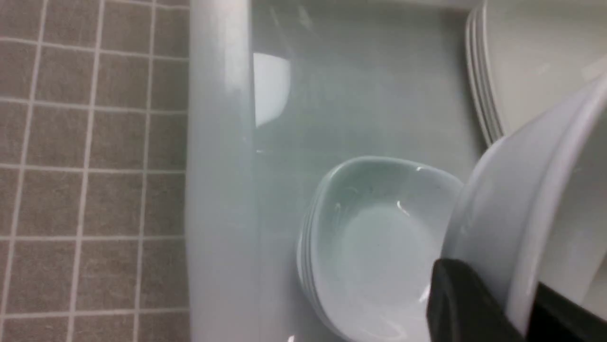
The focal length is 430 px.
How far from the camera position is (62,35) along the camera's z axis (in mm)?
319

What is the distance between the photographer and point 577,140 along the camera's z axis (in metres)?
0.089

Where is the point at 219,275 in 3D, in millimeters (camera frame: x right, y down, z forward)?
(-37, 39, 174)

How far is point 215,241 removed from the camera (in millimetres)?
178

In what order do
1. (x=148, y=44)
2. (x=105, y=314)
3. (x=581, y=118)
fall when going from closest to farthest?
(x=581, y=118)
(x=105, y=314)
(x=148, y=44)

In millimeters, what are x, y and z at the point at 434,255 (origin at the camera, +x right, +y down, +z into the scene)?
(83, 52, 292)

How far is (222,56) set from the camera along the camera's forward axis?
0.658ft

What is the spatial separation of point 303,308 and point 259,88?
6.85 inches

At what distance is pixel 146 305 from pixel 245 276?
13.6 cm

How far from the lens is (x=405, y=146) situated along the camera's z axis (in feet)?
1.201

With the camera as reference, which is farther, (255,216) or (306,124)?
(306,124)

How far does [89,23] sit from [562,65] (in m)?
0.401

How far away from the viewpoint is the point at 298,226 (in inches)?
12.65

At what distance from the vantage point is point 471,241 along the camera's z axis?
0.109 meters

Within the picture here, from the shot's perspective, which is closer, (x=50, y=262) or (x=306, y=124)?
(x=50, y=262)

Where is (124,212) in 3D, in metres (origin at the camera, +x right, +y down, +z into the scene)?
(-0.127, 0.023, 0.294)

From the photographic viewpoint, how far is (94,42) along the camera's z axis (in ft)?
1.062

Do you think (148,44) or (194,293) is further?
(148,44)

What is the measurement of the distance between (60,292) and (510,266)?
27.4 centimetres

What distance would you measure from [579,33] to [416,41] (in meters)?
0.156

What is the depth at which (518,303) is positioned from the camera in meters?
0.088

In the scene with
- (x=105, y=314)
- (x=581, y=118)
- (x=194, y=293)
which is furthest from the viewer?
(x=105, y=314)

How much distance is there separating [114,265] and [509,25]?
0.370 meters
